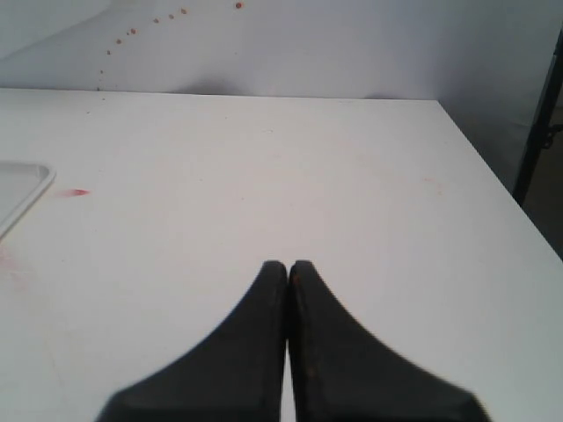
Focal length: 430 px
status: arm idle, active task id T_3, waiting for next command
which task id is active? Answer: T_3
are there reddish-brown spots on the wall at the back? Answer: Yes, there's a scattered trail of them toward the upper left.
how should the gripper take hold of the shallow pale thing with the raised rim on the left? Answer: Pinch it by the raised rim and keep it level while lifting.
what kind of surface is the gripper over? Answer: It's over a plain white tabletop with a few faint reddish marks.
Tell me if the dark post at (540, 114) is nearer to the camera than 1000 millimetres. True or false? Answer: True.
